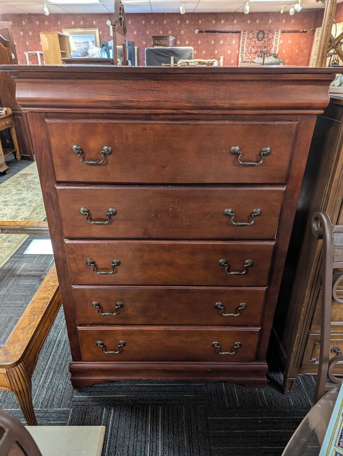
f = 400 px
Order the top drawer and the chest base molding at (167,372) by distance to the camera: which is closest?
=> the top drawer
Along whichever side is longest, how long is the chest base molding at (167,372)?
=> about 0.82 m
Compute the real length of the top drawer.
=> about 0.77 m
